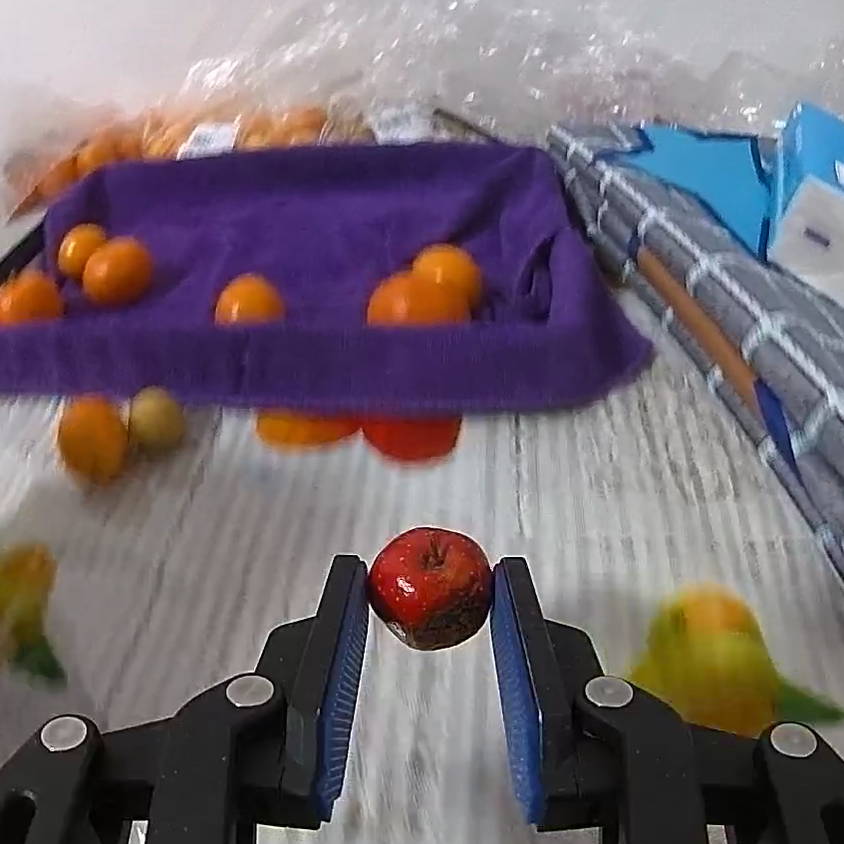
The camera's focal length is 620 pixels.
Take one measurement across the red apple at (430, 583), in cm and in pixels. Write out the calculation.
Actual size ~ 2.3 cm
Endpoints: (430, 527), (430, 650)
Size in the image = 650 - 527 = 123 px
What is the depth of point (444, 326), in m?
0.226
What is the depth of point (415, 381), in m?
0.233
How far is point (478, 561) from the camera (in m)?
0.110
